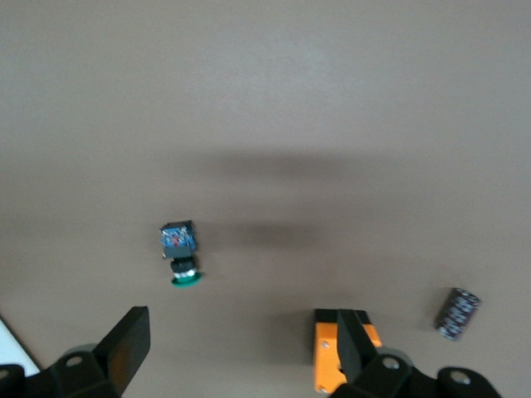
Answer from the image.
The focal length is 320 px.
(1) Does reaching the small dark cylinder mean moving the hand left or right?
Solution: Right
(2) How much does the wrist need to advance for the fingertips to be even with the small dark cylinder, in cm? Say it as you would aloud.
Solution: Twenty-two centimetres
